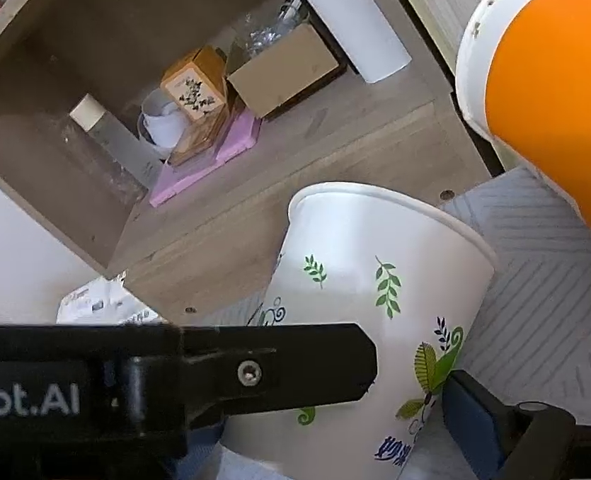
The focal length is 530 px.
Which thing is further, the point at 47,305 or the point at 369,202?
the point at 47,305

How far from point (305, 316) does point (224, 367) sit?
45 mm

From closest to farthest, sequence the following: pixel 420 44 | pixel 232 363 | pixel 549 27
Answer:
pixel 232 363 < pixel 549 27 < pixel 420 44

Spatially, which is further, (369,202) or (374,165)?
(374,165)

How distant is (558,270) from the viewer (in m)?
0.160

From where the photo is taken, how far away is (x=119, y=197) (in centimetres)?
71.0

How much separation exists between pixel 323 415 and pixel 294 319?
0.026m

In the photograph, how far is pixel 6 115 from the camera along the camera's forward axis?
589mm

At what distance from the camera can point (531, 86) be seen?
0.449 feet

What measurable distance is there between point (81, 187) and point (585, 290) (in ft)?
2.104

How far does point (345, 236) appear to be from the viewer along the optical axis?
0.133 metres

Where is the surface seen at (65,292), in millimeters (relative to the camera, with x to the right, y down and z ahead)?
(-573, 125, 1218)

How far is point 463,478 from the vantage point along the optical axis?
5.27 inches

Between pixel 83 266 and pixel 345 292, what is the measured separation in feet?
3.759

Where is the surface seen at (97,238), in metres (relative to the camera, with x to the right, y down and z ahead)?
(-0.260, -0.003, 0.658)

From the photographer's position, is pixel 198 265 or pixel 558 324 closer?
pixel 558 324

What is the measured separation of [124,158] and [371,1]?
40.9 centimetres

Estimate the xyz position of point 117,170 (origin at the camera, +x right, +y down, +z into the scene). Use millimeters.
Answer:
(-255, -100, 719)

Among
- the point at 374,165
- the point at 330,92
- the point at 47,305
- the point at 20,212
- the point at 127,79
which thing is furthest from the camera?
the point at 47,305

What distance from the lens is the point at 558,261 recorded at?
0.531 ft

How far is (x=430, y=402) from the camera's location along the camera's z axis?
130 millimetres

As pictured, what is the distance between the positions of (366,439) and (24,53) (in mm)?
732

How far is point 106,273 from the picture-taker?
653 millimetres
